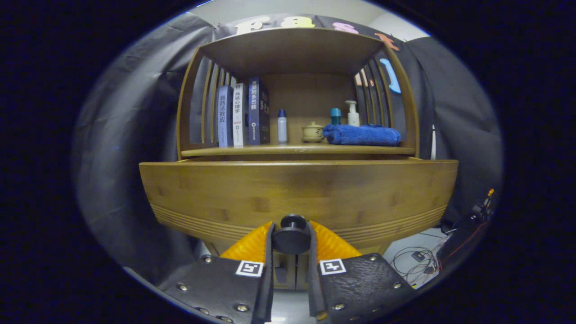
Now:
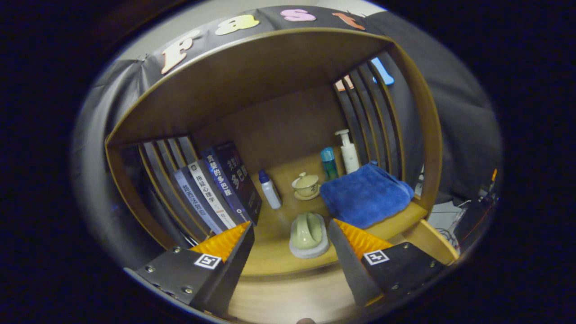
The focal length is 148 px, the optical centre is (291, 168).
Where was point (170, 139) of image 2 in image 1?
[228, 72]
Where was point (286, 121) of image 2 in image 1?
[312, 89]
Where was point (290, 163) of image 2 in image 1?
[304, 118]
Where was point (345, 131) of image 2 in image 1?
[354, 102]
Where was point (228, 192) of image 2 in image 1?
[254, 107]
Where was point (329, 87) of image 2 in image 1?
[350, 78]
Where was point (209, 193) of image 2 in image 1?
[238, 105]
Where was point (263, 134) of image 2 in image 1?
[293, 93]
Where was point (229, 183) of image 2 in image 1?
[258, 102]
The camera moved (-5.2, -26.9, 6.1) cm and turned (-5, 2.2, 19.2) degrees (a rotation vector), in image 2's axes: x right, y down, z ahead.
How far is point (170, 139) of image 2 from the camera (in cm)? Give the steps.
In image 1: (228, 72)
Lens distortion: too large to triangulate
Depth by eye: about 32.2 cm
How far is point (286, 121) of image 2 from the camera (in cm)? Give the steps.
In image 1: (312, 89)
Lens distortion: too large to triangulate
Depth by eye: about 45.6 cm
